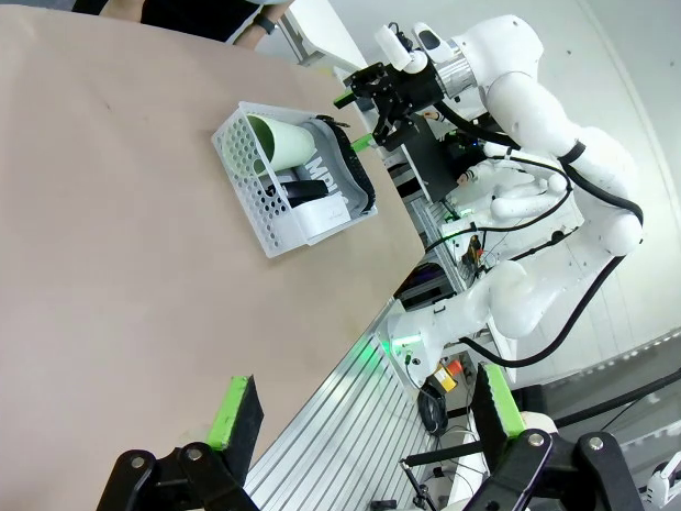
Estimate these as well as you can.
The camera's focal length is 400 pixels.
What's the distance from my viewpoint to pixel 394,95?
54 centimeters

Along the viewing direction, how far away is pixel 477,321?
93 centimeters

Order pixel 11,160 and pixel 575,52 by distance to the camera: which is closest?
Pixel 11,160

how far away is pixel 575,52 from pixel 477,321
250 centimeters

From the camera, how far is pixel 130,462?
9 centimeters

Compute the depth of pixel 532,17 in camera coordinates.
230 centimeters

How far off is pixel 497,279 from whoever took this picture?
88 centimeters

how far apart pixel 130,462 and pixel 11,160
33 centimeters

